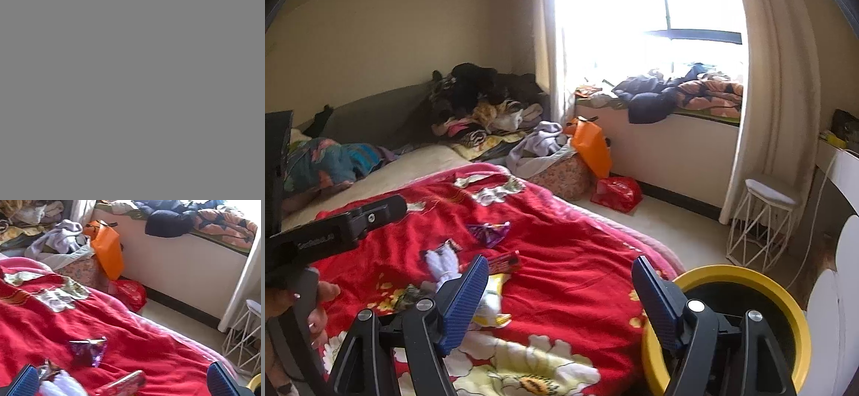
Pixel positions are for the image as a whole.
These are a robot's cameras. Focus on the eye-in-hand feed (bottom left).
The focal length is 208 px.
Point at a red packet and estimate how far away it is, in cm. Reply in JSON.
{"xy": [120, 388], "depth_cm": 28.1}
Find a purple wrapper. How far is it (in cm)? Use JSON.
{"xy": [90, 352], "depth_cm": 34.1}
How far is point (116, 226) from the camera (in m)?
1.725
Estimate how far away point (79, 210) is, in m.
1.670
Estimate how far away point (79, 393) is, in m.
0.247
